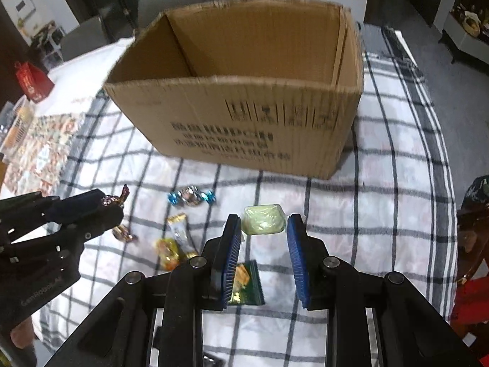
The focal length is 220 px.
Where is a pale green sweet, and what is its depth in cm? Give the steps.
Position in the image: (259, 219)
Endpoints: (262, 205), (264, 234)
Size in pixels = √((264 − 262)² + (234 − 205)²) = 29 px
Actual size ≈ 1.7 cm
Depth = focal length × actual size / size in pixels = 220 × 1.7 / 29 = 12.9 cm
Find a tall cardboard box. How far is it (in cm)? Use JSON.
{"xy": [253, 83], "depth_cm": 13.3}
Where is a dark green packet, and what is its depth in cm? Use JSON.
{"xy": [249, 295], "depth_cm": 20.5}
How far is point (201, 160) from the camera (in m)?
0.28
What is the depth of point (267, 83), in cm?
13.1
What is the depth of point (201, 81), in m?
0.14
